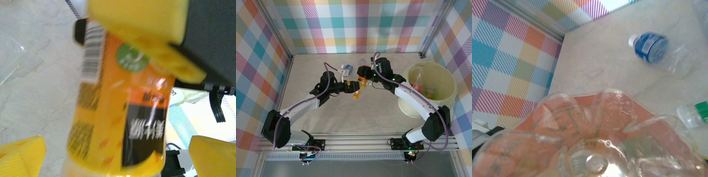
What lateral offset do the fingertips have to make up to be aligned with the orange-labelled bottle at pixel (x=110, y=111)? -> Something like 0.3 centimetres left.
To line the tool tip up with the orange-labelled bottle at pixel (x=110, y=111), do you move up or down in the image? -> The gripper should go up.
